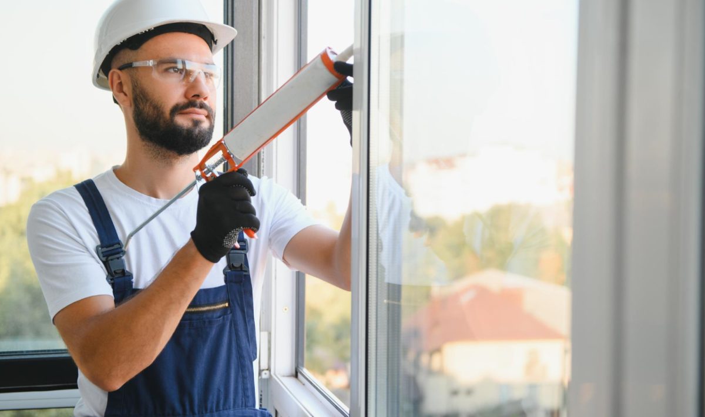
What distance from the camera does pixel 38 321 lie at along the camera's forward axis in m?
1.91

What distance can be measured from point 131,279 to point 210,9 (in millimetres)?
1024

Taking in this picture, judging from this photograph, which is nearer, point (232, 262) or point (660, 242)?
point (660, 242)

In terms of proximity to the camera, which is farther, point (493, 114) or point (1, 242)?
point (1, 242)

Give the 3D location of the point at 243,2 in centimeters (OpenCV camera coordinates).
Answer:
(-35, -67, 190)

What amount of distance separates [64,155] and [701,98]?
190 centimetres

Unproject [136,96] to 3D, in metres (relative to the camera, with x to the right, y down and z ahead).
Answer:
(-0.54, -0.28, 1.46)

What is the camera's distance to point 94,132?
1924 mm

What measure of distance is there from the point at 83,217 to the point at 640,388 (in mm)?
1225

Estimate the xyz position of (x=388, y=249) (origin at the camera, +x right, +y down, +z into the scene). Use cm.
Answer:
(4, 5, 73)

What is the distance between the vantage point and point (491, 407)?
530mm

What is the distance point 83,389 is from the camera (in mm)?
1343

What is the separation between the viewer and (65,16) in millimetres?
1880

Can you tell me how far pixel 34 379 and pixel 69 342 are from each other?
0.85 meters

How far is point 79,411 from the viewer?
4.49ft

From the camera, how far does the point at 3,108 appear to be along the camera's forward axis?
72.4 inches

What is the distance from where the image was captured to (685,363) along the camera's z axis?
0.40 meters

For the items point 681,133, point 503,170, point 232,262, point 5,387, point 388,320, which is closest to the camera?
point 681,133

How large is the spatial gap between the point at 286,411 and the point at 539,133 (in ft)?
4.72

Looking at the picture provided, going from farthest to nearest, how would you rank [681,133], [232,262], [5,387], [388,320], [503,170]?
[5,387], [232,262], [388,320], [503,170], [681,133]

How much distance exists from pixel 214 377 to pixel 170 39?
818mm

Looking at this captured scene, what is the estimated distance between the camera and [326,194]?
1.71m

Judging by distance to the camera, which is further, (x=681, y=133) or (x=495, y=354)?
(x=495, y=354)
